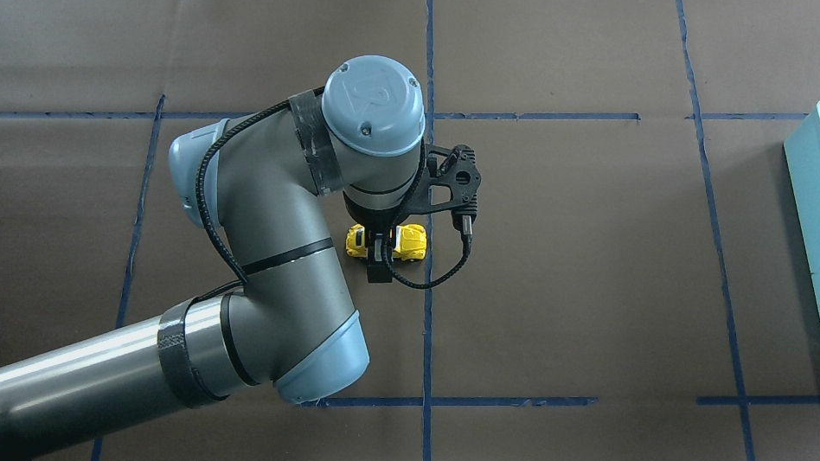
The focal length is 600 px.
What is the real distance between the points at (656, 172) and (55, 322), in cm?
83.9
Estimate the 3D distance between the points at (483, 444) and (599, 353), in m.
0.19
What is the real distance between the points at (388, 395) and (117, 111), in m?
0.58
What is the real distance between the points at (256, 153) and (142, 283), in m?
0.47
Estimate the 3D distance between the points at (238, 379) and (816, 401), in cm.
70.7
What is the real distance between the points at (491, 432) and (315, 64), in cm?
58.4
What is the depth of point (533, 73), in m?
0.93
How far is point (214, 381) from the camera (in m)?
0.44
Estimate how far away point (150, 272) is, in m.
0.81
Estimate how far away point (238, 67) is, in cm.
92.9
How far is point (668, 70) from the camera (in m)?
0.93
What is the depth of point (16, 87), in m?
0.91
